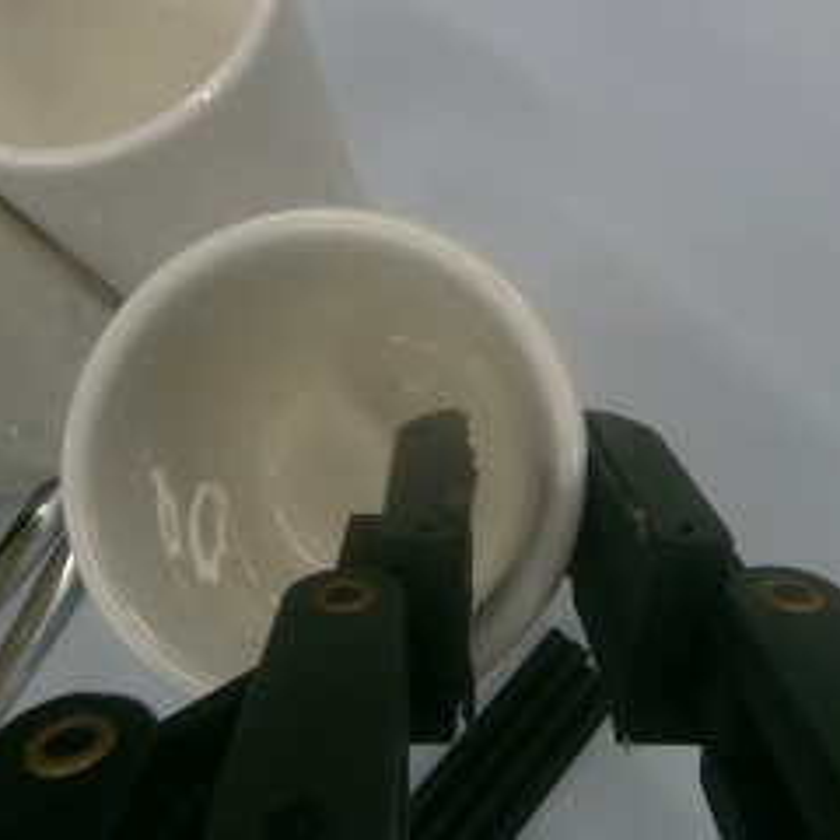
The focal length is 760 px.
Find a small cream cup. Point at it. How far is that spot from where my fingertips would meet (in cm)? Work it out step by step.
Where the fingertips would meet: at (511, 465), depth ≈ 11.2 cm
Small cream cup: at (313, 435), depth ≈ 11.8 cm
Ahead = object depth - fingertip depth = 11.8 - 11.2 = 0.6 cm
Right of the fingertips ≈ -3.0 cm
Down from the fingertips ≈ -0.4 cm
Total distance = √(ahead² + right² + down²) = √(0.6² + (-3.0)² + (-0.4)²) = 3.1 cm
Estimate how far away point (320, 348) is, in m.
0.104
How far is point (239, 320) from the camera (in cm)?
9.3
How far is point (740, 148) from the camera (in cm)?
17.5
